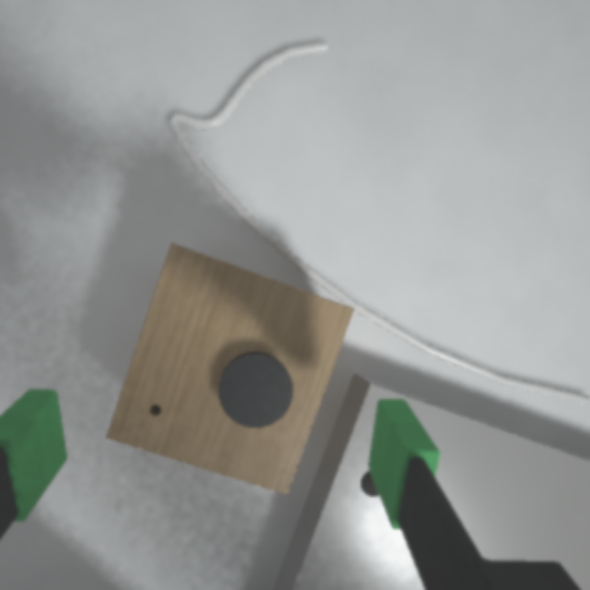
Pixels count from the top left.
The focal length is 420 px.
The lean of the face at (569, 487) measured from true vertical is 90°.
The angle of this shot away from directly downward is 8°.
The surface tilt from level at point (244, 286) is 0°.
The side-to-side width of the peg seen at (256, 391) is 3 centimeters.
